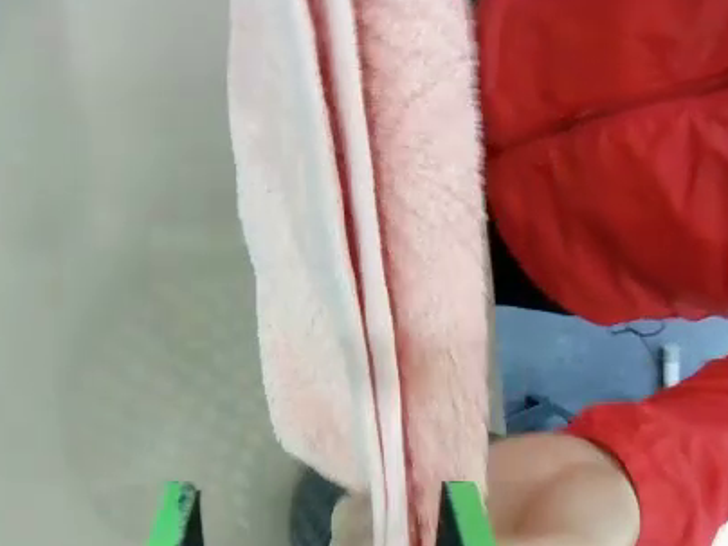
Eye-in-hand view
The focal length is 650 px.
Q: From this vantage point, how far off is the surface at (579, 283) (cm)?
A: 59.0 centimeters
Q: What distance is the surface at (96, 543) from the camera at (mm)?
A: 498 millimeters
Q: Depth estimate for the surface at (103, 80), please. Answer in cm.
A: 49.9 centimeters
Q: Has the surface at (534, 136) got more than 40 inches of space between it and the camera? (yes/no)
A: No
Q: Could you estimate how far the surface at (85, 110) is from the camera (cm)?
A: 49.5 centimeters
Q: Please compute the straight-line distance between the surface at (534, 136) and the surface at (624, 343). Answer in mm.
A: 1488 millimeters
